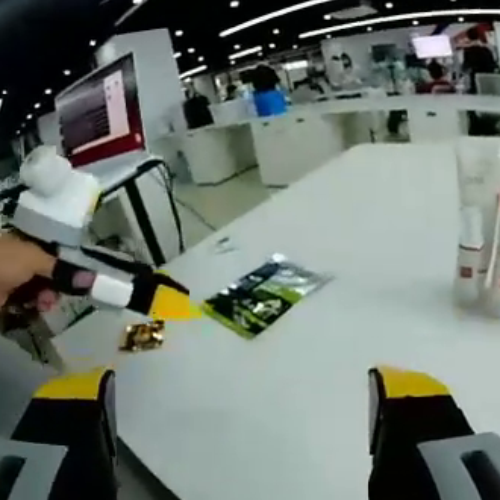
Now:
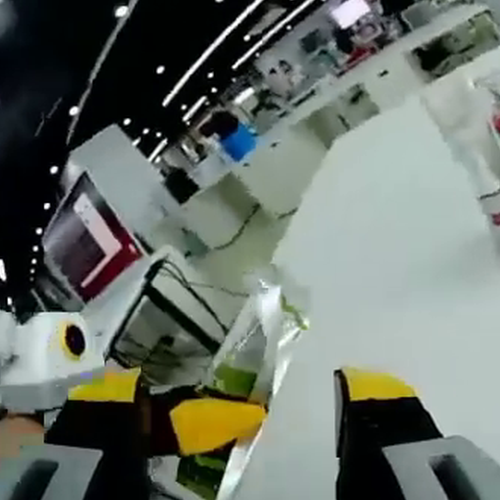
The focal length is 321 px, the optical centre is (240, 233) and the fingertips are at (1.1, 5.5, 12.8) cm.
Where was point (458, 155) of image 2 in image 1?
[462, 203]
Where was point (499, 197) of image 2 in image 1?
[476, 254]
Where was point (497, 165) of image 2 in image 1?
[488, 230]
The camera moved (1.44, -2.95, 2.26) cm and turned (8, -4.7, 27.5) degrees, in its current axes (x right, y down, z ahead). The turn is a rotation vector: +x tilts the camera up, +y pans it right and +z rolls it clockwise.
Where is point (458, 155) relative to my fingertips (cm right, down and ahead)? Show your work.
Match in image 1: (462, 203)
Lens distortion: too large to triangulate
Depth by eye ≈ 24.8 cm
Right of the camera ≈ 20.7 cm
Down from the camera ≈ -7.5 cm
From the fingertips = (right, down, depth) − fingertips = (20.7, -7.5, 24.8) − (1.1, 5.5, 12.8) = (19.6, -13.0, 12.0) cm
Is that point where the fingertips would close? no
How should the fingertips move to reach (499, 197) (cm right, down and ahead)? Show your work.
Match in image 1: (476, 254)
Lens distortion: too large to triangulate
Depth by eye ≈ 21.6 cm
Right of the camera ≈ 23.0 cm
Down from the camera ≈ -3.2 cm
From the fingertips = (right, down, depth) − fingertips = (23.0, -3.2, 21.6) − (1.1, 5.5, 12.8) = (21.9, -8.7, 8.8) cm
Is that point where the fingertips would close? no
